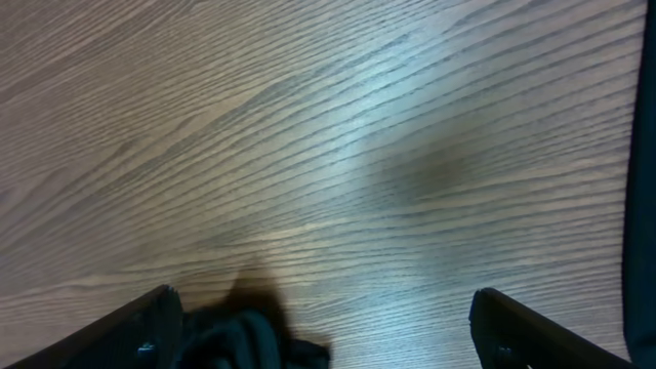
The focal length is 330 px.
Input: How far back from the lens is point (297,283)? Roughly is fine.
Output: 30 centimetres.
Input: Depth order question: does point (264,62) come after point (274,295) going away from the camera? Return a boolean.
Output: False
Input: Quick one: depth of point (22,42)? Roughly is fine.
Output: 32 centimetres.
